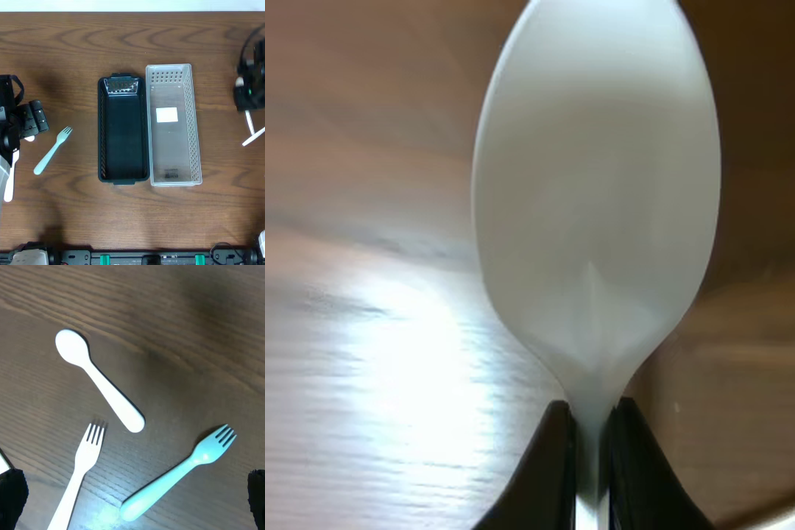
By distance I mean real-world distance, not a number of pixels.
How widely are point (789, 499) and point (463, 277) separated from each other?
0.127 meters

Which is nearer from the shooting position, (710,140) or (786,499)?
(710,140)

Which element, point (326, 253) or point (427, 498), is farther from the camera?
point (427, 498)

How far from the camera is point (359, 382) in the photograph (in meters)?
0.144

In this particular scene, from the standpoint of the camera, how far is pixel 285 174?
0.417 feet

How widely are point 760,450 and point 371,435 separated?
12.0 centimetres

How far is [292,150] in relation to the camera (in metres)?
0.125

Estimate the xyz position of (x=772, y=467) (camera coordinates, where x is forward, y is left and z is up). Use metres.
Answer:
(0.144, -0.077, -0.065)

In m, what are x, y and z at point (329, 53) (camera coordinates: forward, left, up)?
(0.118, 0.047, 0.050)

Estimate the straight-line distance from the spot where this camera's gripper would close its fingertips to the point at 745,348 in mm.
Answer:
65

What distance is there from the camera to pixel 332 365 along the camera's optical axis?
143 mm

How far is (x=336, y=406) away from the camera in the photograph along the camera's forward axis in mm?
147

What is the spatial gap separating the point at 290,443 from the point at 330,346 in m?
0.036

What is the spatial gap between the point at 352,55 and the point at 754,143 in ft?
0.329

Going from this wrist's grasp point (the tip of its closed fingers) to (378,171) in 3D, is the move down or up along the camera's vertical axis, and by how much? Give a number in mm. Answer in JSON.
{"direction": "up", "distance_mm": 58}

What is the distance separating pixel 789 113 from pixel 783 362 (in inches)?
2.77

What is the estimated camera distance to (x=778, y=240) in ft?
0.402

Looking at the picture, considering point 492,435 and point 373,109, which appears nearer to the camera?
point 373,109

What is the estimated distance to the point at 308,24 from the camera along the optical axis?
11.6cm

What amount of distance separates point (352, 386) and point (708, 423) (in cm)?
10.6

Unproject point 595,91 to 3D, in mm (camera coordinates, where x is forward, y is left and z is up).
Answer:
(103, -14, 38)

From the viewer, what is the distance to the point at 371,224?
0.425ft

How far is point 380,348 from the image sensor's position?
0.460 feet

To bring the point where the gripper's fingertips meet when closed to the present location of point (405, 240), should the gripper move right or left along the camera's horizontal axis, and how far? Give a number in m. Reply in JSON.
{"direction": "left", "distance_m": 0.043}

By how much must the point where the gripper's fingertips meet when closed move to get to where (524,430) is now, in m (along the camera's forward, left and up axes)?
(0.051, 0.012, -0.016)
